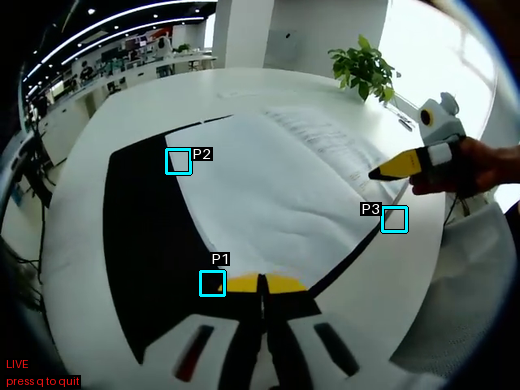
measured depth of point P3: 19cm.
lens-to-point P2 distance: 21cm.
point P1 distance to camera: 12cm.
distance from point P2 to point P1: 16cm.
